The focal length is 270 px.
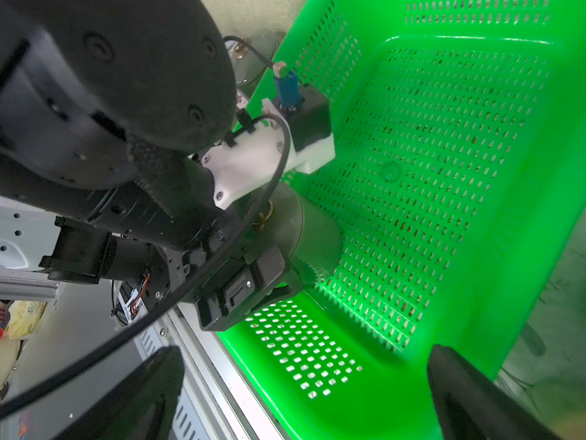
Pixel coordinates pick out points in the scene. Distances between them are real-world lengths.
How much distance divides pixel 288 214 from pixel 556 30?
0.27 meters

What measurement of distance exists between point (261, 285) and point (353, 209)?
0.15 meters

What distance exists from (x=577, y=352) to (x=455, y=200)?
123mm

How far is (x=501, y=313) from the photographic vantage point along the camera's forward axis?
12.3 centimetres

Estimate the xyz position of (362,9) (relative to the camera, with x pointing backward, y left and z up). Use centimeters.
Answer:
(-29.2, -8.0, 22.3)

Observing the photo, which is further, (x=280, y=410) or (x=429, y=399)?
(x=280, y=410)

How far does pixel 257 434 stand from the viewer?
0.28 metres

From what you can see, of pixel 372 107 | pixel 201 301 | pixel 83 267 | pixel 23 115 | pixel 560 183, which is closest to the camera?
pixel 23 115

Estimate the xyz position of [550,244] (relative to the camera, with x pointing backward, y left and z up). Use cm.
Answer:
(-11.7, -11.8, -1.0)

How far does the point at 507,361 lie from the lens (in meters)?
0.19

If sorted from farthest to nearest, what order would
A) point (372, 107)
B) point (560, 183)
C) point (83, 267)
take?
point (83, 267) > point (372, 107) > point (560, 183)

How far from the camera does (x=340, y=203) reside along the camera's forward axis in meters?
0.30

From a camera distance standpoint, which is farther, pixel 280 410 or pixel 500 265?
pixel 280 410

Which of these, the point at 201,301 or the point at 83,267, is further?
the point at 83,267

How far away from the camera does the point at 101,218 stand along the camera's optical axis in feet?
0.47

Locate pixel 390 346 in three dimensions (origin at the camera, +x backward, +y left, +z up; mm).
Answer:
(-230, -85, -101)

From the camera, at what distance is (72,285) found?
2.072ft

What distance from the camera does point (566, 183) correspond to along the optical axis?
0.12 m

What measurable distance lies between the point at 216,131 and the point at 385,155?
228 millimetres

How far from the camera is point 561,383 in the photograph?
168 mm

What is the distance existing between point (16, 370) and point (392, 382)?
890 millimetres

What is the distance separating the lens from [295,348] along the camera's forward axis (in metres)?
0.21

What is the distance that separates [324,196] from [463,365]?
24.0cm
